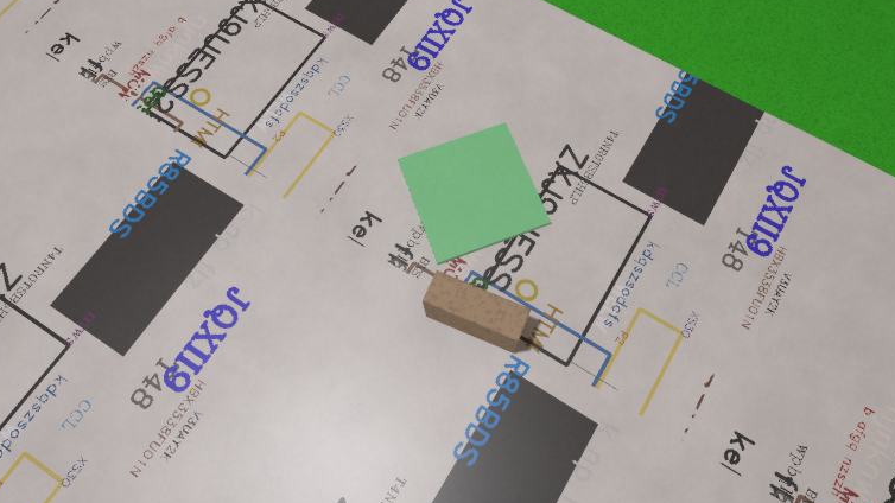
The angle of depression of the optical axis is 72 deg.
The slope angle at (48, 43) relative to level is 0 deg.
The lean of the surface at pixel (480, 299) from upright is 90 deg.
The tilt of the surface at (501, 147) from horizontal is 0 deg.
